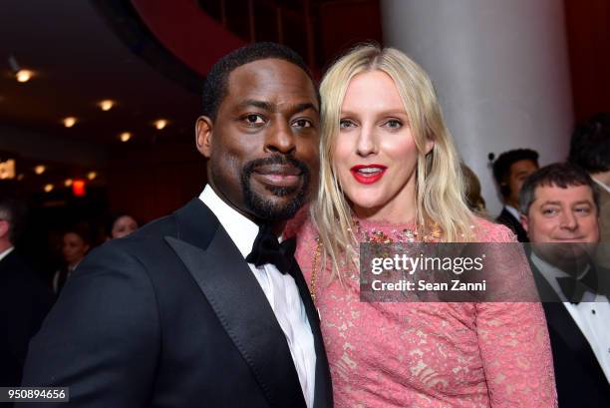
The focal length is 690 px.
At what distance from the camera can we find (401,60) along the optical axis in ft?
5.29

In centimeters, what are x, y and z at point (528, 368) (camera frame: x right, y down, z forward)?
(44, 33, 136)

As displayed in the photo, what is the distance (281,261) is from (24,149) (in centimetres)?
809

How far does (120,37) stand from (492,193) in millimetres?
3080

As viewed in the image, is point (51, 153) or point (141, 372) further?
point (51, 153)

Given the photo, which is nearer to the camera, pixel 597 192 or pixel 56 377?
pixel 56 377

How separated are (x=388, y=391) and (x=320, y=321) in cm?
21

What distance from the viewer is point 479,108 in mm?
3730

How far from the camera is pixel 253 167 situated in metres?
1.28

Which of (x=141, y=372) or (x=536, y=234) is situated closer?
(x=141, y=372)

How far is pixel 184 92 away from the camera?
24.2ft

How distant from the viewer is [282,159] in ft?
4.22

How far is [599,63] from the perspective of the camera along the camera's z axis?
20.9 feet

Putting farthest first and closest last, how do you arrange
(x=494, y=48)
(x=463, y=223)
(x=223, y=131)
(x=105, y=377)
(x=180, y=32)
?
(x=180, y=32)
(x=494, y=48)
(x=463, y=223)
(x=223, y=131)
(x=105, y=377)

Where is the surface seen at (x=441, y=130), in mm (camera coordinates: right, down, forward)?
(324, -176, 1639)

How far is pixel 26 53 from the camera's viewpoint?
5.76m

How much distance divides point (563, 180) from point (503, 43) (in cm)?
180

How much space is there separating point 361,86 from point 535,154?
2.31 m

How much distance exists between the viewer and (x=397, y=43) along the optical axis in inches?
161

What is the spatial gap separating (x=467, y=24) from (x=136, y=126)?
6248mm

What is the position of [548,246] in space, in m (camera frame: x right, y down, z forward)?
(0.70, 0.12, 1.96)

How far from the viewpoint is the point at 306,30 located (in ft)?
29.5

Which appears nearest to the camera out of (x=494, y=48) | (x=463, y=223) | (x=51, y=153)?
(x=463, y=223)
